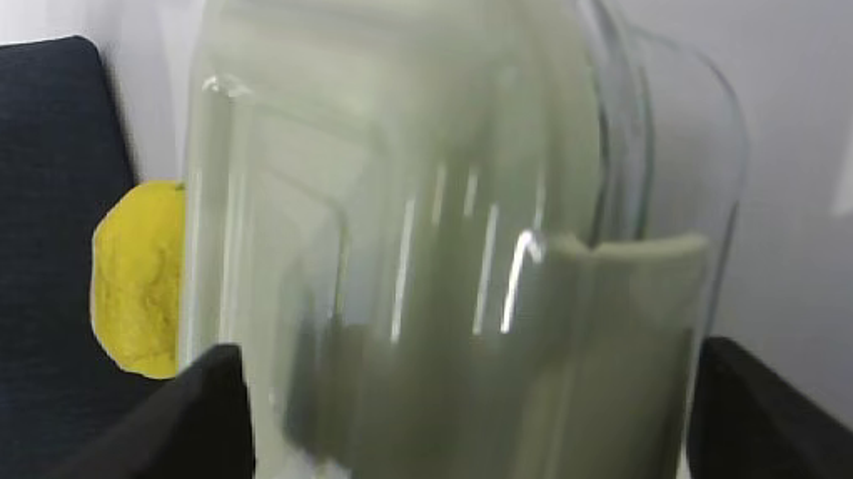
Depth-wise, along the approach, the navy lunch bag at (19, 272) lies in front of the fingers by 0.18 m.
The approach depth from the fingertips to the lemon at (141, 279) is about 0.14 m.
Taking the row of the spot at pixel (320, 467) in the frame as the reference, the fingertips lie above it.
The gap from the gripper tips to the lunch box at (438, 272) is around 0.03 m.
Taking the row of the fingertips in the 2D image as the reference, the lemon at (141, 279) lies above it.
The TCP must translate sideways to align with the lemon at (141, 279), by 0.10 m left.
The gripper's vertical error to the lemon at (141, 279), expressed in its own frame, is 0.05 m down.
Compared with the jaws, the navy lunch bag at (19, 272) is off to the left.
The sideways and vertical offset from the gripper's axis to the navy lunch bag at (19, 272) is 0.16 m left and 0.07 m down.
